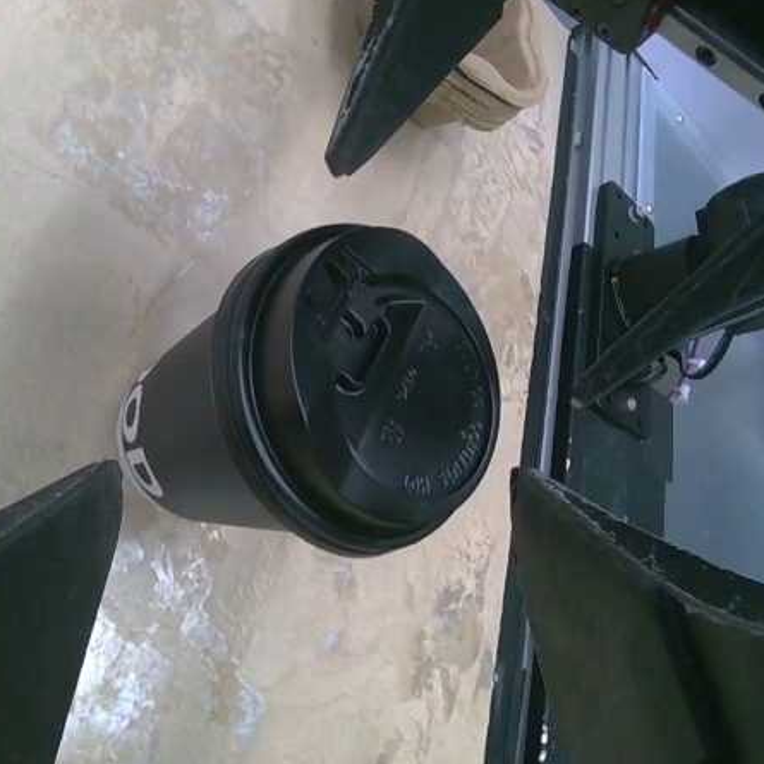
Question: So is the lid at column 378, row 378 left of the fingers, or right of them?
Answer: right

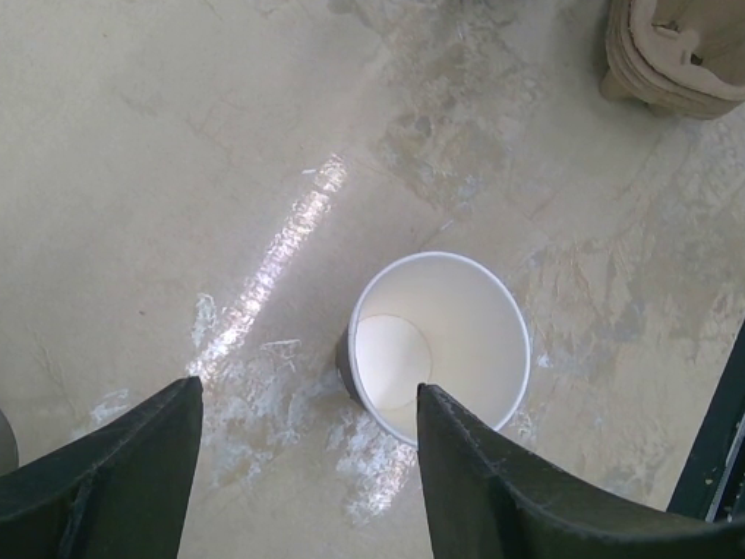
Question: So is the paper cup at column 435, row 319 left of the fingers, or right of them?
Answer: right

